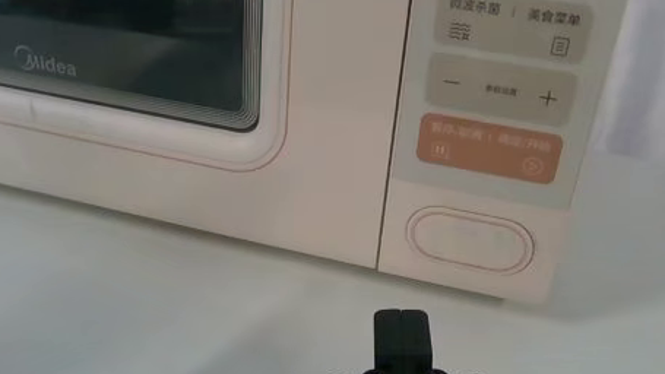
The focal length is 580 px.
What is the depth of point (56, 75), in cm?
28.7
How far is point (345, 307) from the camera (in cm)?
27.4
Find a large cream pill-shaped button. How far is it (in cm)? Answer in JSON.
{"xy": [468, 240], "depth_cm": 26.3}
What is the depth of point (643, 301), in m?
0.31
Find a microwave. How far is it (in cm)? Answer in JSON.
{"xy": [303, 12], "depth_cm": 24.1}
